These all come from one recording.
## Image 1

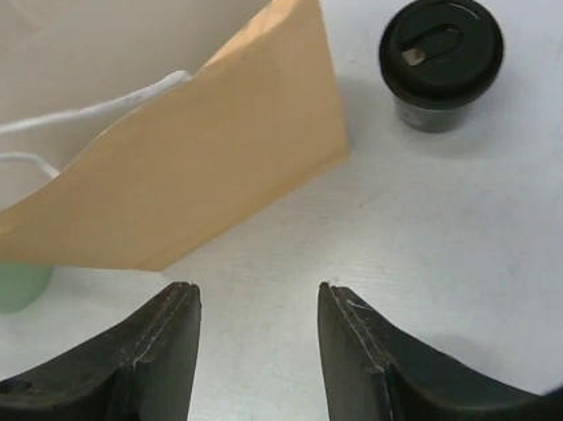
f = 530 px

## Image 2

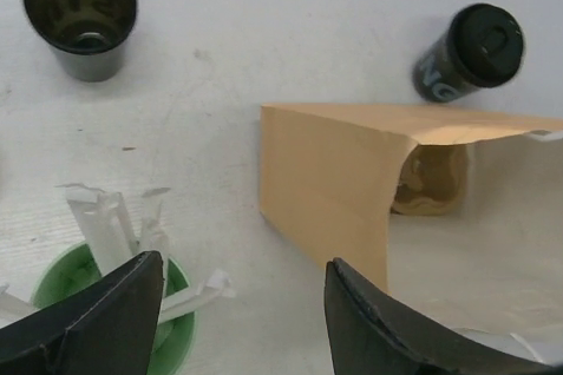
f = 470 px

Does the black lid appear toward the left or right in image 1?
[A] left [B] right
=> [B]
